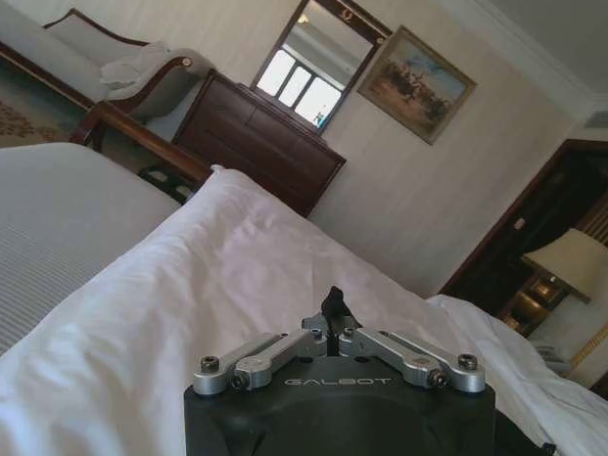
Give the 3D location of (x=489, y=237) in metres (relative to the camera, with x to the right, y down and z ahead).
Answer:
(1.666, 0.084, 3.454)

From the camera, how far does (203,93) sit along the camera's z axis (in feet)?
8.885

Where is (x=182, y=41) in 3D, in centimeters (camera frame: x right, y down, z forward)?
(-95.0, -146.1, 303.5)

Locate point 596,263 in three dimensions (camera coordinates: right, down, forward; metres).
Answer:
(1.635, 0.200, 2.127)

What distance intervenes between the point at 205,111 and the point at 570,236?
8.100 ft

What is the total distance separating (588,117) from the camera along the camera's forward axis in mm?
3198

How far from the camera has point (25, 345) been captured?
1.338ft

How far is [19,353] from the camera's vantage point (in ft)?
1.276

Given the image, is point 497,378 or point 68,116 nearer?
point 497,378

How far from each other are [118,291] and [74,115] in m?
2.799

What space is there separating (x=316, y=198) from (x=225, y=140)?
791mm

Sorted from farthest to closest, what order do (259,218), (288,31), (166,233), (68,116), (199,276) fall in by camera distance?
1. (288,31)
2. (68,116)
3. (259,218)
4. (166,233)
5. (199,276)

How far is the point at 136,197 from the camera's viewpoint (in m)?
1.190

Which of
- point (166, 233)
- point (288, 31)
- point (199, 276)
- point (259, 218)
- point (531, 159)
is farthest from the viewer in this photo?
point (531, 159)

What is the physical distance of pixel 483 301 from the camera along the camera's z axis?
353.0 cm

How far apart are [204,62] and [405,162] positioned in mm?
1803

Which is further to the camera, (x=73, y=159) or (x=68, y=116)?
(x=68, y=116)

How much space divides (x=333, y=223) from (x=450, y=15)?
191.0cm

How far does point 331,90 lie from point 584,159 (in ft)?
7.155

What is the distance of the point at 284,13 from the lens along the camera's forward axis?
3.001 meters

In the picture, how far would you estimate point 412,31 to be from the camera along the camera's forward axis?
10.039 ft

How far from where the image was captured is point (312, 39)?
303.3 cm

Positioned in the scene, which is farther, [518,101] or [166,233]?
[518,101]
